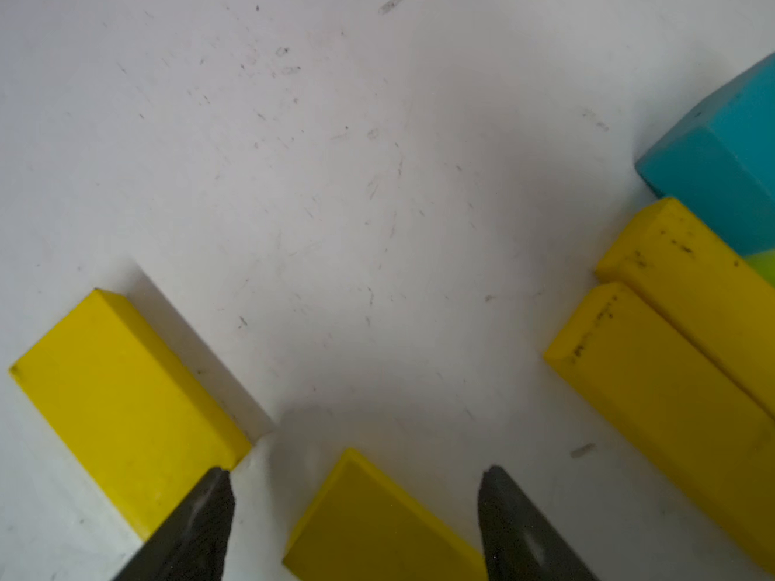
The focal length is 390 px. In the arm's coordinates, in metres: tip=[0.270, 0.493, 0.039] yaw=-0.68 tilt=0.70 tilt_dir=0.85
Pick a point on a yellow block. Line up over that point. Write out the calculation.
Yellow block: pixel (381, 542)
Where the gripper would land: (356, 477)
Error right in the picture ≈ 0.006 m
Error up in the picture ≈ -0.014 m
Picture right, in the arm's axes = (cos(yaw), sin(yaw)) = (cos(-0.68), sin(-0.68)) = (0.778, -0.629)
Picture up, in the arm's axes = (-sin(yaw), cos(yaw)) = (0.629, 0.778)
Move = error right · picture right + error up · picture up = 0.006 · (0.778, -0.629) + (-0.014) · (0.629, 0.778) = (-0.004, -0.015) m
New position = tip + move = (0.270, 0.493) + (-0.004, -0.015) = (0.266, 0.478) m
Length of the move = √((-0.004)² + (-0.015)²) = 0.016 m
Lined up already (within 0.02 m)? 0.016 < 0.02, so yes
